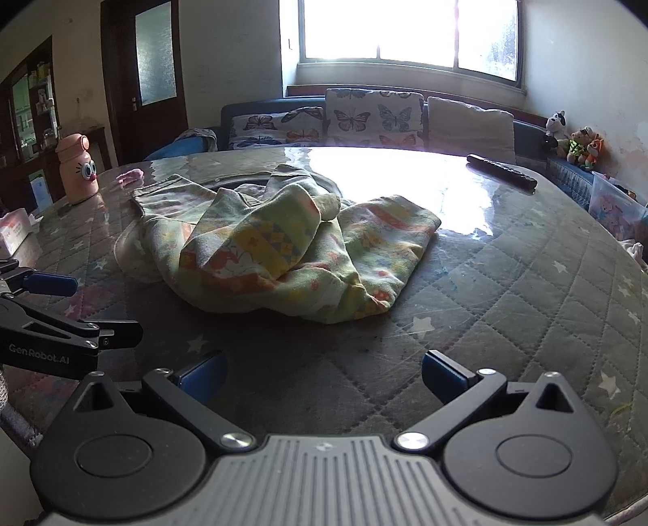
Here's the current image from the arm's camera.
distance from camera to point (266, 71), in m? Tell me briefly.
Looks like 1.68 m.

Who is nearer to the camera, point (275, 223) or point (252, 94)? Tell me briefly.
Point (275, 223), by the look of it.

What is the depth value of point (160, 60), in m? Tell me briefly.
1.82 m.

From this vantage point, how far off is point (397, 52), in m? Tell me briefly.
Approximately 2.04 m.

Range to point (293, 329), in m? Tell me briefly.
0.21 m from the camera.

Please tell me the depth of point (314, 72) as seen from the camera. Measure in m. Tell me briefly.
The depth is 2.10 m.

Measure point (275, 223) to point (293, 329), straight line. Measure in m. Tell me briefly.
Straight line: 0.08 m.

